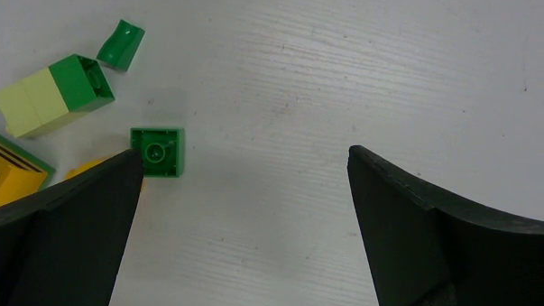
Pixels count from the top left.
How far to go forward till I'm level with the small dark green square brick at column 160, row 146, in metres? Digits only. 0.050
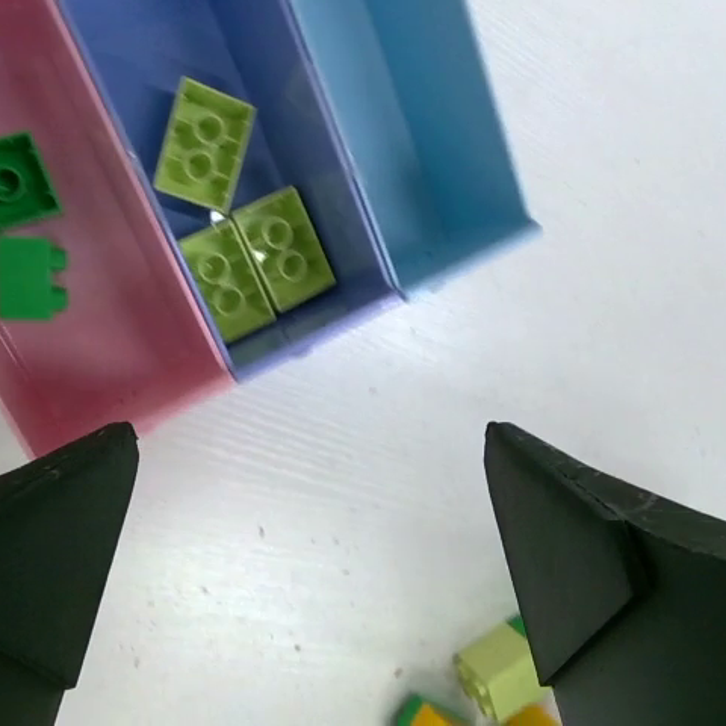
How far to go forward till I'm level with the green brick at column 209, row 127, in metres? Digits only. 0.158
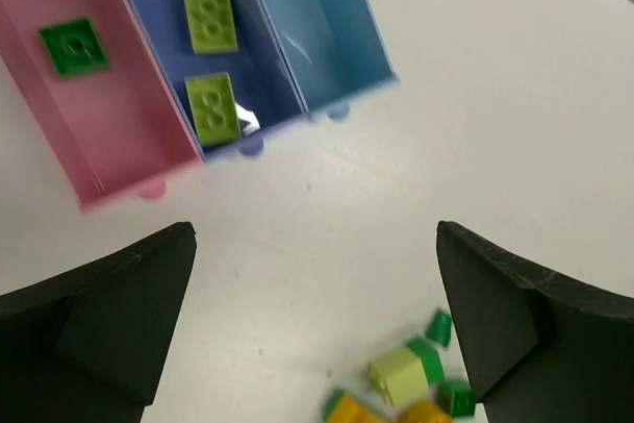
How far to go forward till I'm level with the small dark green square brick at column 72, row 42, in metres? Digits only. 0.160
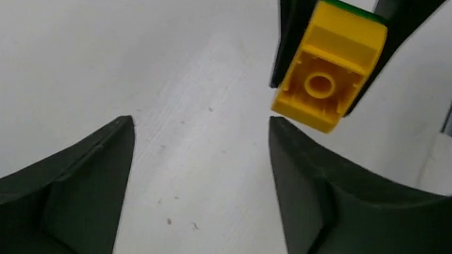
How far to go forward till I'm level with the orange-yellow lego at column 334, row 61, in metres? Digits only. 0.026
